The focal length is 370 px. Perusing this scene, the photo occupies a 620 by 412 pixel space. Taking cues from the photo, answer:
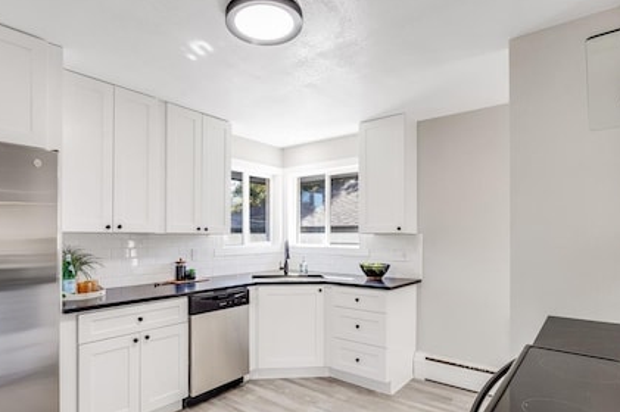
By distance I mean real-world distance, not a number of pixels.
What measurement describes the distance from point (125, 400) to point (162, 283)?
1.06 meters

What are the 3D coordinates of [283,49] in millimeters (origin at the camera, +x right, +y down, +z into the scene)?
(-170, -921, 2270)

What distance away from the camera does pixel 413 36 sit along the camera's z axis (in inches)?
85.8

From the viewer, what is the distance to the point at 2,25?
6.18 ft

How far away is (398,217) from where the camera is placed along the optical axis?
3.52 m

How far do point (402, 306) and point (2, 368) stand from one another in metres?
2.90

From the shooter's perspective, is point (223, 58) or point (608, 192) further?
point (223, 58)

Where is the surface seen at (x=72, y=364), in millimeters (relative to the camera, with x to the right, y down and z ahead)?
(-1419, 947, 2046)

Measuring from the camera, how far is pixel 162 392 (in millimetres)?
2508

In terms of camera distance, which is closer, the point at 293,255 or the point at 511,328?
the point at 511,328

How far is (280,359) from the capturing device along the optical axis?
10.9 feet

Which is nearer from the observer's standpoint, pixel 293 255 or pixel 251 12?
pixel 251 12

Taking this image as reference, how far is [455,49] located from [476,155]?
1312 millimetres

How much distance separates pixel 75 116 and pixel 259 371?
258 centimetres

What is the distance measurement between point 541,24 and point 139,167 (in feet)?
8.85

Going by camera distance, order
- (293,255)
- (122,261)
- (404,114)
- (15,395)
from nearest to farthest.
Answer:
(15,395), (122,261), (404,114), (293,255)

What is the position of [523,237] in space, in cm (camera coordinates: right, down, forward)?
(117, 19, 214)

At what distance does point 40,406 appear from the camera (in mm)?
1760

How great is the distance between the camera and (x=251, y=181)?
14.5 ft

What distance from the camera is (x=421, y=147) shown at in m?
3.71

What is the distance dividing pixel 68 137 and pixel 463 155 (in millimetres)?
3162

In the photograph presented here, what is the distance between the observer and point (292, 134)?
13.6 ft

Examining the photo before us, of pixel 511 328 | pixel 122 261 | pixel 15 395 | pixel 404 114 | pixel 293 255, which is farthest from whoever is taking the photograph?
pixel 293 255
